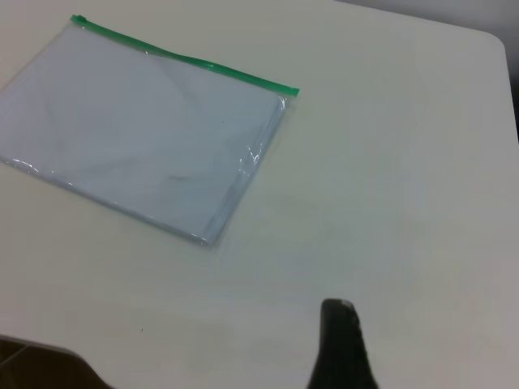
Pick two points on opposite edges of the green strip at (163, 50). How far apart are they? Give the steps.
Real span ≈ 31.5 cm
Endpoints: (71, 19), (296, 95)
Span in the image = √((296 - 71)² + (95 - 19)²) = 237 px
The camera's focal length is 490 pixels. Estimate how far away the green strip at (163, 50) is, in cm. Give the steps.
Depth = focal length · real span / span in the image = 490 · 31.5 / 237 = 65.1 cm
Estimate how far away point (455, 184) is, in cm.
56.9
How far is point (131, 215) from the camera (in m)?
0.51
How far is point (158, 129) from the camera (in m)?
0.57
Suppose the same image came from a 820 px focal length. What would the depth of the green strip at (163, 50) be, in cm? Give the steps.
Depth = focal length · real span / span in the image = 820 · 31.5 / 237 = 109.0 cm
